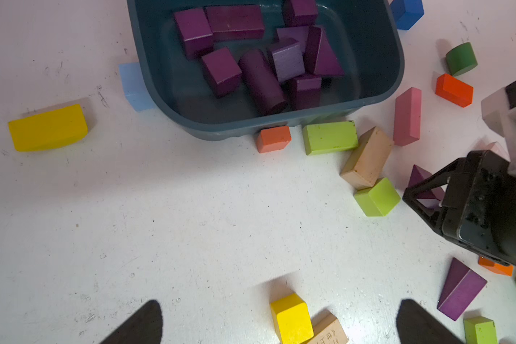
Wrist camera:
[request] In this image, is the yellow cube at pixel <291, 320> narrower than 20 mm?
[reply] No.
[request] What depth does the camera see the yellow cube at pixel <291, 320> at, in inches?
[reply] 8.4 in.
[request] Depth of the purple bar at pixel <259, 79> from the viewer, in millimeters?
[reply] 243 mm.
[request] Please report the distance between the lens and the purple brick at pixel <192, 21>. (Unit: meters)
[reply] 0.231 m.
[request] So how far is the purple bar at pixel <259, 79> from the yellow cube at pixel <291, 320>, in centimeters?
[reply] 21.3 cm.
